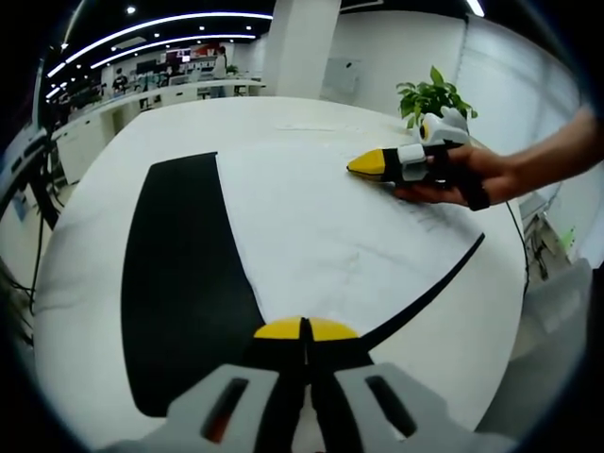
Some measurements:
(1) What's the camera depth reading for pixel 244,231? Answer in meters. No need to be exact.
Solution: Around 0.17 m
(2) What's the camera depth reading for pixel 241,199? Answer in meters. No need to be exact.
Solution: Around 0.20 m
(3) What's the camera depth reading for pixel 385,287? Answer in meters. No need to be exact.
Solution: Around 0.15 m
